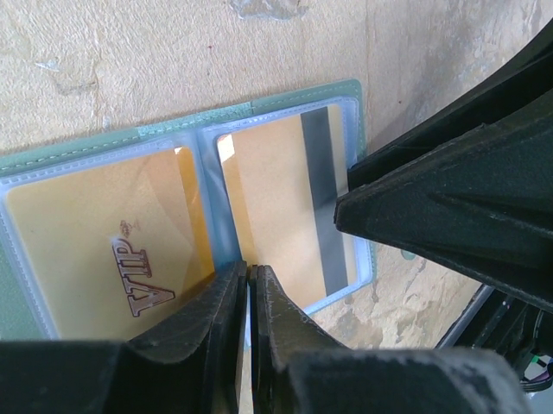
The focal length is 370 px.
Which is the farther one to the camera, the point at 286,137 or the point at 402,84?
the point at 402,84

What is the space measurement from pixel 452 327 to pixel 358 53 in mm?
212

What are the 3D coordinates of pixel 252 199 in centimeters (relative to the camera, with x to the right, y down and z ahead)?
(-0.9, -0.3, 14.6)

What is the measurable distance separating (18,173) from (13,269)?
28 millimetres

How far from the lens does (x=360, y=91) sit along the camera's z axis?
0.174m

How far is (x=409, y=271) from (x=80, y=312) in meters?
0.181

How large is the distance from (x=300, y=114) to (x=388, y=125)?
0.060m

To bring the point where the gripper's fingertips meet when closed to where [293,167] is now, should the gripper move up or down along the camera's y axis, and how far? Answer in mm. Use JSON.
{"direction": "up", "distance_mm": 41}

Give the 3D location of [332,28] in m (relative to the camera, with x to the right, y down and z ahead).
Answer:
(0.024, -0.076, 0.158)

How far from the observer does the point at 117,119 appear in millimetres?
118

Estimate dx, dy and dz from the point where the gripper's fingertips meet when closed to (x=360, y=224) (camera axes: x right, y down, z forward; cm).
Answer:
(4.2, -1.9, -0.9)

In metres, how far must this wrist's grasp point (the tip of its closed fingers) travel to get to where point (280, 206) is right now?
0.029

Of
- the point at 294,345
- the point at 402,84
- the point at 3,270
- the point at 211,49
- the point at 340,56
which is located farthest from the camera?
the point at 402,84

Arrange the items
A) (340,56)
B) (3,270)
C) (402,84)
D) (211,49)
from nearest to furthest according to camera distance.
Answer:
(3,270)
(211,49)
(340,56)
(402,84)

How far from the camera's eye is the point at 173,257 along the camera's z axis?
130mm

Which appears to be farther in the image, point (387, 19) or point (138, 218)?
point (387, 19)

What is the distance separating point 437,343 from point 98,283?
0.240 meters

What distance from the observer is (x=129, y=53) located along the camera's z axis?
0.116 metres

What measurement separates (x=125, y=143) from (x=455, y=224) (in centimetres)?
11.3

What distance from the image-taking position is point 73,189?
4.36 inches

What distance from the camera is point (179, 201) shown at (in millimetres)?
128

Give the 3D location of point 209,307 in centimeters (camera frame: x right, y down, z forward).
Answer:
(-1.7, 2.5, 9.4)

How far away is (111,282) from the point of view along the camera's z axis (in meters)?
0.119

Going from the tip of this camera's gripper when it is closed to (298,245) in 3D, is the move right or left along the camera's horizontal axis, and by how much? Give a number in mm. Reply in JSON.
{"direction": "right", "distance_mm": 20}

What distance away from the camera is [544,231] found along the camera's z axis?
0.114 metres

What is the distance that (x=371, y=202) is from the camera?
134 millimetres
